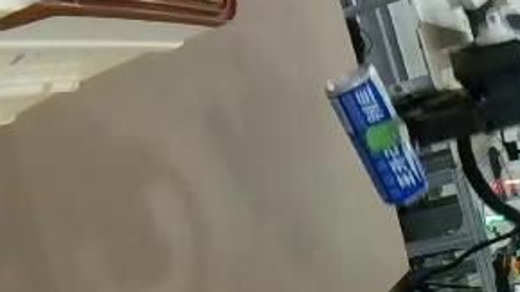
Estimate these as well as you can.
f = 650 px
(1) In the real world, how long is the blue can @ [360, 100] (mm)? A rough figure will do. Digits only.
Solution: 136
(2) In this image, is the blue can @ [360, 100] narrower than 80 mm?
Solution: Yes.
